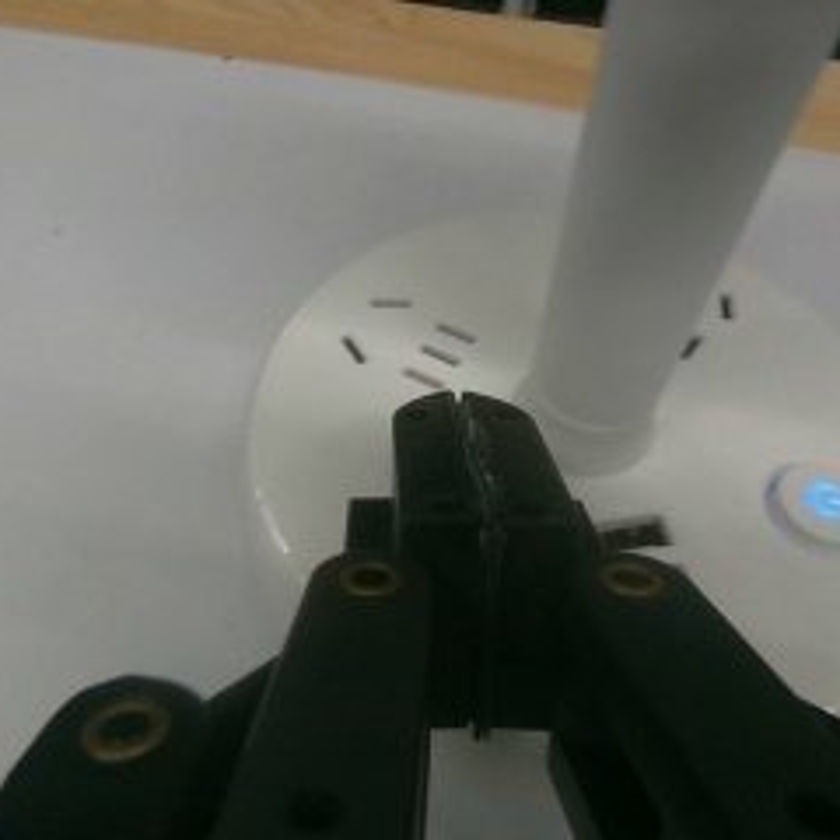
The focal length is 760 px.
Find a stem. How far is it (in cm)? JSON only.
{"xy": [673, 194], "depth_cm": 8.6}
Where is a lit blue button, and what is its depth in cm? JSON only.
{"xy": [820, 498], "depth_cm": 12.2}
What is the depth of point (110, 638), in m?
0.139
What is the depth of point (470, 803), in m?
0.119
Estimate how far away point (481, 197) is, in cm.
21.6
